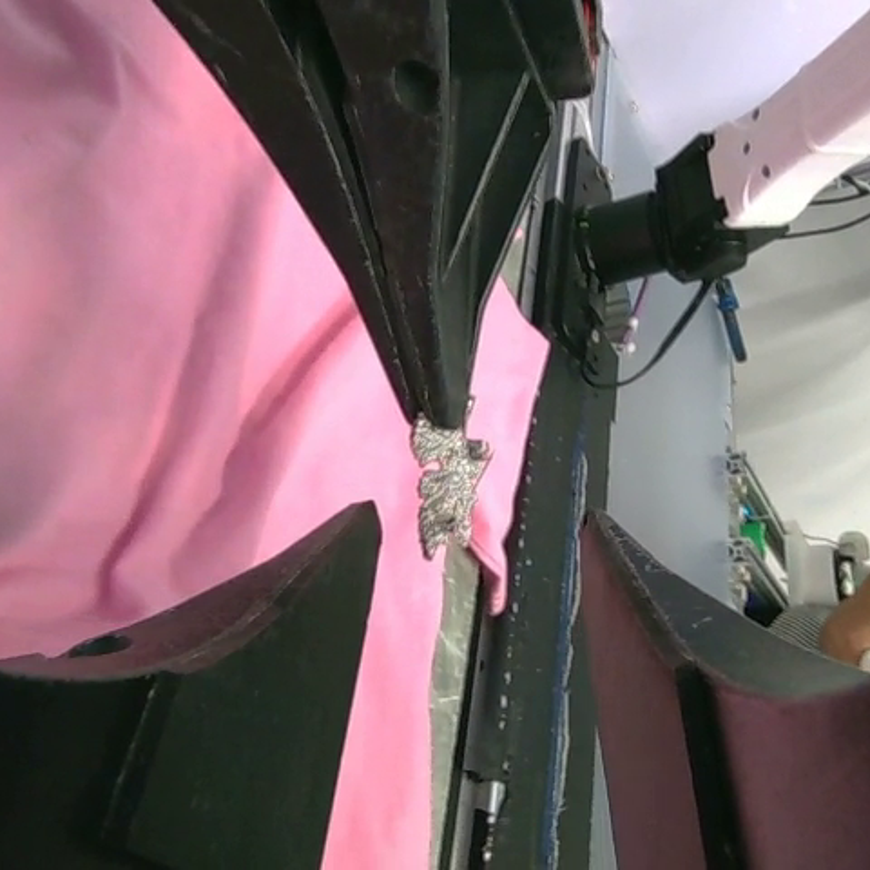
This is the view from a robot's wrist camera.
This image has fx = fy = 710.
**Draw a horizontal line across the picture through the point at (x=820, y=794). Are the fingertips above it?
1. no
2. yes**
2

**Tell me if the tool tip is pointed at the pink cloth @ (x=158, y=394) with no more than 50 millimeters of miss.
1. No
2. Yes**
1

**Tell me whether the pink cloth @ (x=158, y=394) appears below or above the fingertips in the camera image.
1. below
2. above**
2

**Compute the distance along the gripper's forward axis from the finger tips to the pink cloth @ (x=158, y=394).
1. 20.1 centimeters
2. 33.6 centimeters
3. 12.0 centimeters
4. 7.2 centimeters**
4

